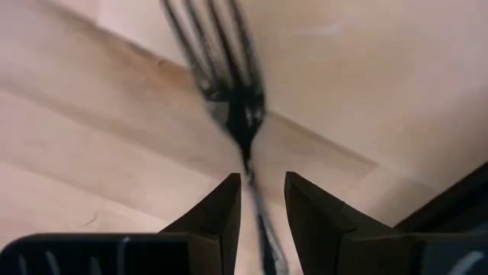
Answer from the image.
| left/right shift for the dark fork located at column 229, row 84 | Left by 1.5 centimeters. |
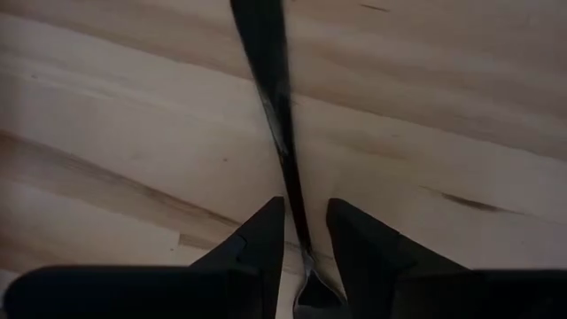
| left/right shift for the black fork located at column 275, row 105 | Left by 1.3 centimeters. |
